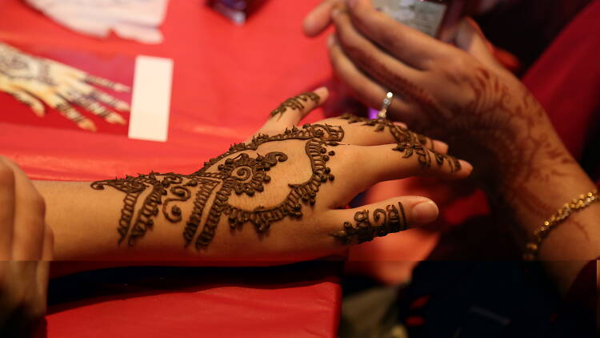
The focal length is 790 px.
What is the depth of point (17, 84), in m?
0.553
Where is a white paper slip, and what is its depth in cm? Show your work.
Position in the image: (151, 98)
Edges: (148, 140), (154, 57)
Apparent size = √((154 - 148)² + (140 - 57)²) = 83 px
Real size ≈ 6.0 cm
Distance = focal length · real size / apparent size = 790 · 6.0 / 83 = 57.1 cm
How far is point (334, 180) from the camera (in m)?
0.448
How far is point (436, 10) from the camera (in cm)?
54.0
